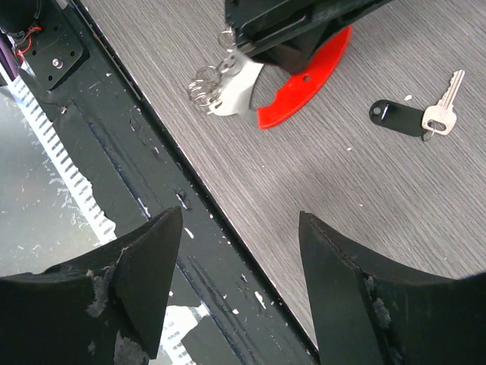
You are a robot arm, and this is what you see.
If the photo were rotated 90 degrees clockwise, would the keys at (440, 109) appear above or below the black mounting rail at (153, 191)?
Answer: Below.
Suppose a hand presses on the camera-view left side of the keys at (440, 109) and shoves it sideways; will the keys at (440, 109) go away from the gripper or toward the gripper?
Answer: Away from the gripper.
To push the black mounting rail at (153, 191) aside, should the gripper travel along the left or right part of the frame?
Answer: Left.
